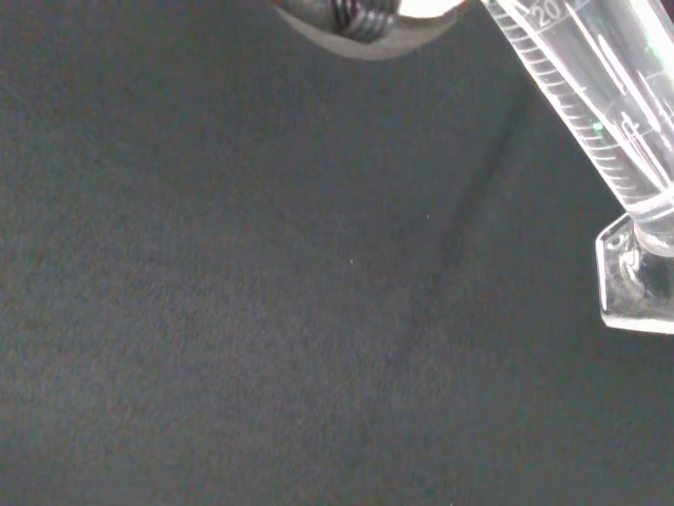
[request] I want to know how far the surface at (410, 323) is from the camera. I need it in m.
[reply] ~0.296 meters
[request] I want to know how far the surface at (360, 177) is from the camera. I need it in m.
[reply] ~0.277 meters
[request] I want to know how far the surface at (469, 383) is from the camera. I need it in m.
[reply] ~0.308 meters
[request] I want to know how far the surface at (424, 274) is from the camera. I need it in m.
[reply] ~0.292 meters
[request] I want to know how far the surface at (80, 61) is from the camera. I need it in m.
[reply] ~0.248 meters
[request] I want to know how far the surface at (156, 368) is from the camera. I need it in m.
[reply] ~0.278 meters
